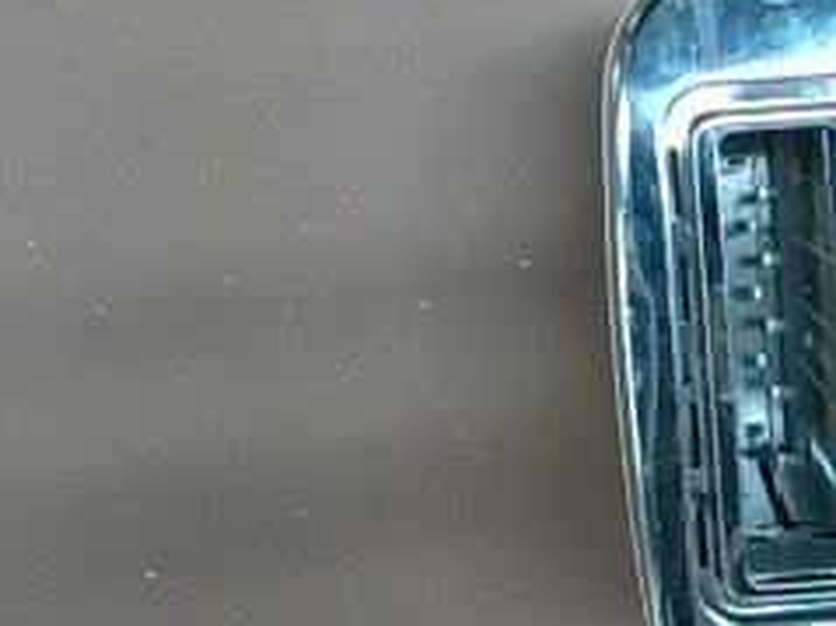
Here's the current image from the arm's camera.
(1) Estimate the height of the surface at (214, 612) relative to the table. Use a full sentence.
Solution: Relative to the table, the height of the surface at (214, 612) is 0.0 centimetres.
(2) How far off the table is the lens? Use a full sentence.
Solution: The camera is 58.4 centimetres above the table.
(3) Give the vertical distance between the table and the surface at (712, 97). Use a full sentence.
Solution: Measured up from the table, the surface at (712, 97) is at 18.5 centimetres.
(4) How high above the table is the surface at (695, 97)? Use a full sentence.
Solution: Relative to the table, the height of the surface at (695, 97) is 18.4 centimetres.
